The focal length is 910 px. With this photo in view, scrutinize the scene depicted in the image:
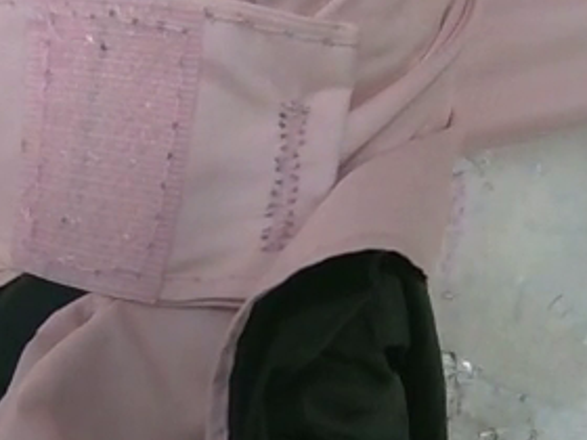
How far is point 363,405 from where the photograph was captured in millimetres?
88

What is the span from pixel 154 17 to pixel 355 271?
0.098ft

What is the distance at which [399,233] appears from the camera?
87 millimetres

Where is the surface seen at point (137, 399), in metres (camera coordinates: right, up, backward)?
(-0.015, -0.017, -0.083)

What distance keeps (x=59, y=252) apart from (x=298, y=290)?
0.079 ft

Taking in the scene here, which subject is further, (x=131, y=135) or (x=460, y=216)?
(x=460, y=216)

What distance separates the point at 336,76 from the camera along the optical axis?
0.291ft

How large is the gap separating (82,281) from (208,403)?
0.02 m

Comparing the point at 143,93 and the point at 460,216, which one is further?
the point at 460,216

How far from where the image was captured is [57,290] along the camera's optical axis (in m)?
0.09

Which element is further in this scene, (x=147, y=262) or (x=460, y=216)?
(x=460, y=216)

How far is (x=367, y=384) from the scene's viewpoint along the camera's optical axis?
0.09m

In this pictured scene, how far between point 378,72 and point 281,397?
0.110ft

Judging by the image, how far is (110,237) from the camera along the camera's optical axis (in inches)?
3.42

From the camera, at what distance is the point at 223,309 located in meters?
0.09

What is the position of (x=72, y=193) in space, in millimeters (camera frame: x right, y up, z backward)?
(-22, 3, -87)

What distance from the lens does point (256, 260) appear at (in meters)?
0.09

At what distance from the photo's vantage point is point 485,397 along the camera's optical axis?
0.501 ft

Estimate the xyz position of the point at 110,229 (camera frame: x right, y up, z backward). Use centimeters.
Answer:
(-1.8, -0.1, -8.7)
